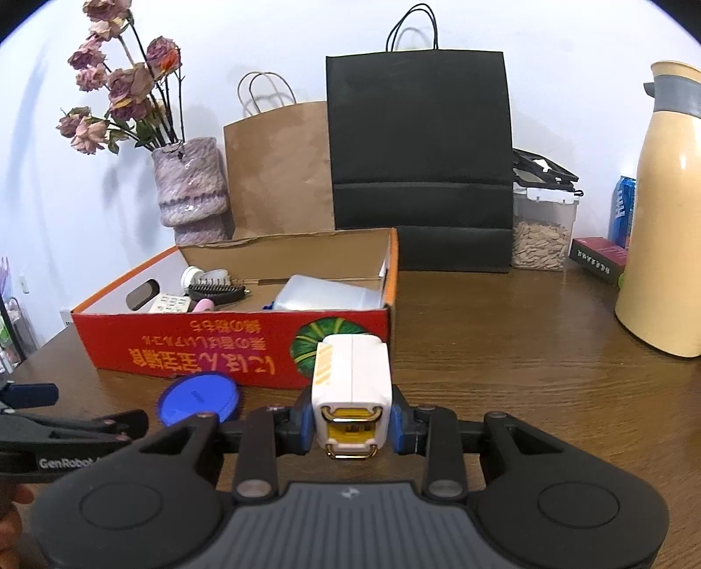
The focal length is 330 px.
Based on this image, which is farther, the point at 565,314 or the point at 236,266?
the point at 236,266

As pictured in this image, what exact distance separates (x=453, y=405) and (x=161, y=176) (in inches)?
21.85

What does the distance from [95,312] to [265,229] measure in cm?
31.7

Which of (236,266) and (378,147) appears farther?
(236,266)

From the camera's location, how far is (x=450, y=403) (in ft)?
0.72

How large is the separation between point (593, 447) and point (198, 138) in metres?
0.64

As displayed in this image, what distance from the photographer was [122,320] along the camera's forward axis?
0.23 meters

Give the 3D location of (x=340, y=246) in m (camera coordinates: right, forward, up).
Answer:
(-0.015, 0.414, 0.090)

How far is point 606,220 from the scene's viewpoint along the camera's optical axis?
455 mm

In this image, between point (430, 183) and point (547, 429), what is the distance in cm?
34.0

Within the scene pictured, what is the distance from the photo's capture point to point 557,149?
42.4 centimetres

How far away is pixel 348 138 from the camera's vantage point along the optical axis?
39.9cm

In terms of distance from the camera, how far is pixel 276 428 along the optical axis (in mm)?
93

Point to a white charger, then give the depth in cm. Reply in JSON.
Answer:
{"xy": [351, 385], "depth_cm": 12.1}

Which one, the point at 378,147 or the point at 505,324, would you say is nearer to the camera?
the point at 505,324

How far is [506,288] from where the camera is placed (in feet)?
1.25

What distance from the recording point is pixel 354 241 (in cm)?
41.0

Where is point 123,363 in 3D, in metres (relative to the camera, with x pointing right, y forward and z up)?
(-0.228, 0.264, -0.047)
